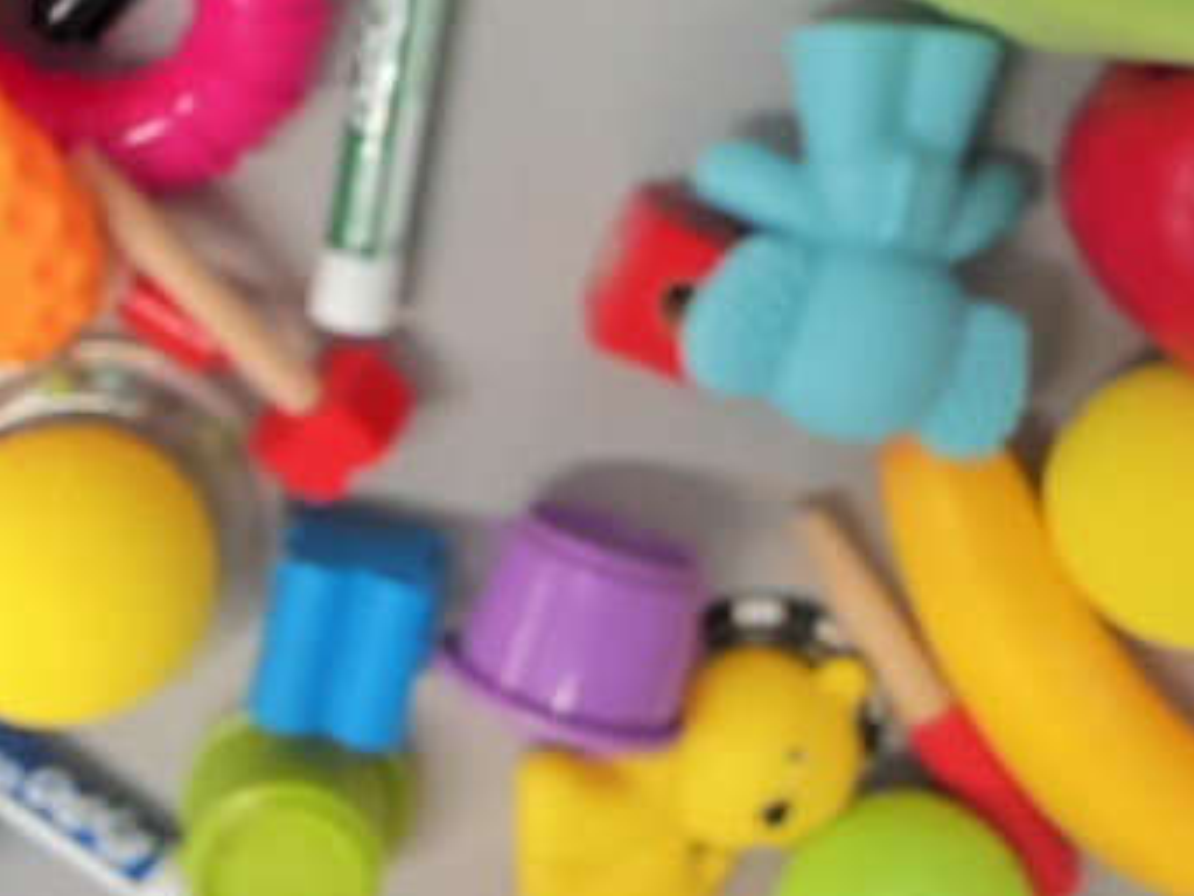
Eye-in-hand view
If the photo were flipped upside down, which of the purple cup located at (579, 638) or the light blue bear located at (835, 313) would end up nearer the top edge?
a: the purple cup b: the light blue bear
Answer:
a
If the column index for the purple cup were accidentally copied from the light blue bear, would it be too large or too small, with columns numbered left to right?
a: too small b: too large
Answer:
b
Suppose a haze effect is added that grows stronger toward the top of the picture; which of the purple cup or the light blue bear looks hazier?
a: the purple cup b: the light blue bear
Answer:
b
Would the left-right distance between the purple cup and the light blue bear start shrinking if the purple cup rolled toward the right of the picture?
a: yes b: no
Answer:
a
